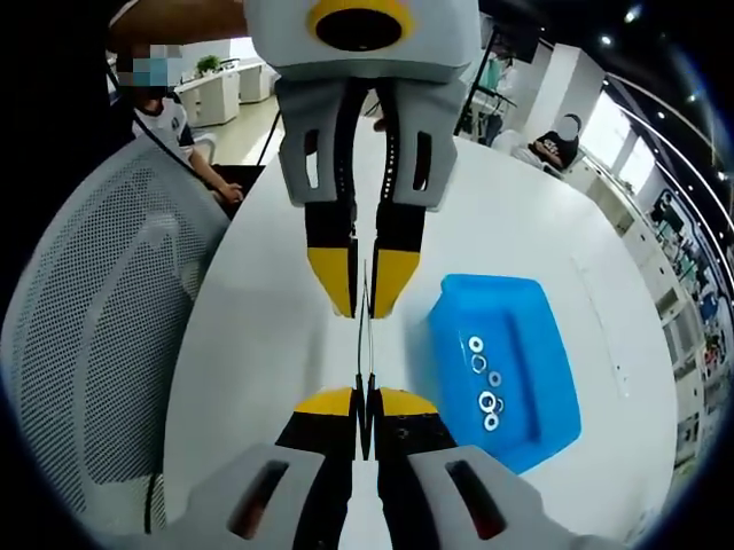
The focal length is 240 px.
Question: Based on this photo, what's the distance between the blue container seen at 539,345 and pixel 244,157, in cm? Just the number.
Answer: 222.6

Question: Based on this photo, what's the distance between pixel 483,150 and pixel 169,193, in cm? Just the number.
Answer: 72.5

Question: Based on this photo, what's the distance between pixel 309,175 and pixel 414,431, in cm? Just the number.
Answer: 11.1

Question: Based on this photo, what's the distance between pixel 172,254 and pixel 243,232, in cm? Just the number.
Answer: 9.1

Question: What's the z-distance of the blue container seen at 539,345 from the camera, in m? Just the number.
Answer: 0.195

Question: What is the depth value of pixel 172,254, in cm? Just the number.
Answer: 19.0

